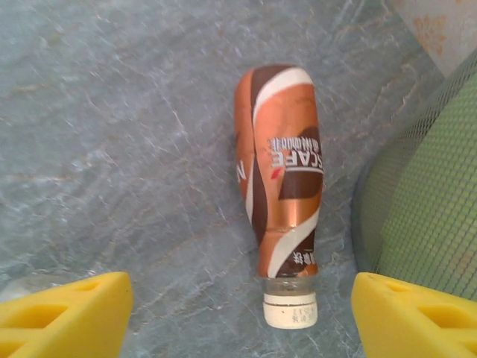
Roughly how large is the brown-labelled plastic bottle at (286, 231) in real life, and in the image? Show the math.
Physical size: about 16.2 cm
Edges: (268, 65), (297, 328)
Apparent size = sqrt((297 - 268)^2 + (328 - 65)^2) = 265 px
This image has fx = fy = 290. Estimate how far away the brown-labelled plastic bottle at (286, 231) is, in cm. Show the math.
Depth = focal length * physical size / apparent size = 290 * 16.2 / 265 = 17.7 cm
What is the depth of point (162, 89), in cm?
24.9
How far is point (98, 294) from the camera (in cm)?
7.4
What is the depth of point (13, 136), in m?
0.218
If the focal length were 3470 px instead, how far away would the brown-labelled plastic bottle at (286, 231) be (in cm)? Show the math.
Depth = focal length * physical size / apparent size = 3470 * 16.2 / 265 = 212.1 cm
